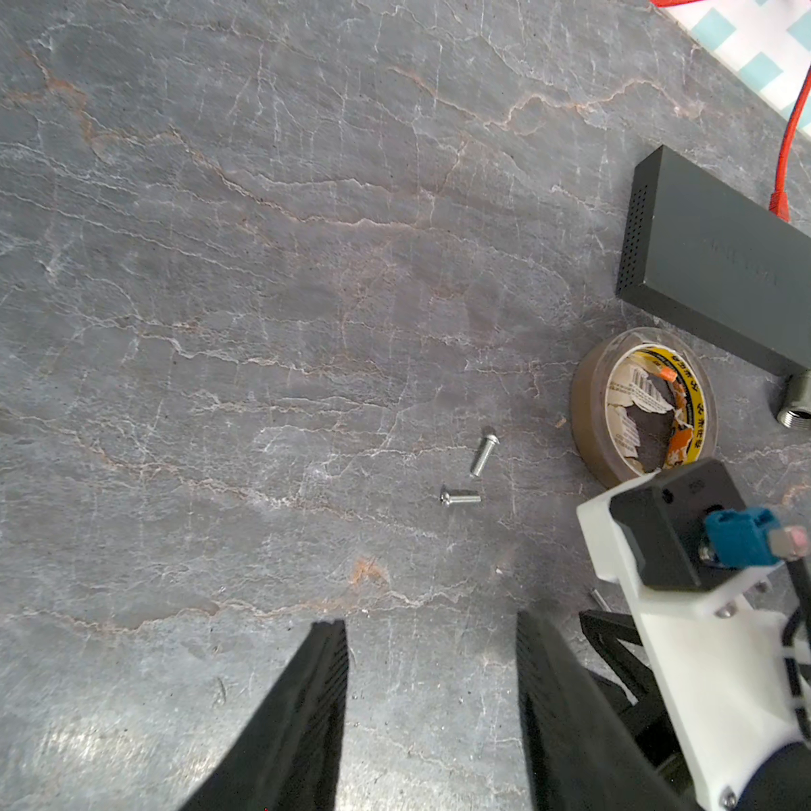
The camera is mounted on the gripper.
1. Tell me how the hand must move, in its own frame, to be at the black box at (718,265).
19.9cm right; 2.2cm up; 24.7cm forward
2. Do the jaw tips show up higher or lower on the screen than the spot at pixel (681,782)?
higher
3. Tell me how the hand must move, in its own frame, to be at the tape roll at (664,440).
16.0cm right; 7.4cm down; 19.3cm forward
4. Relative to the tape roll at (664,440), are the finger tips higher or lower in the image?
lower
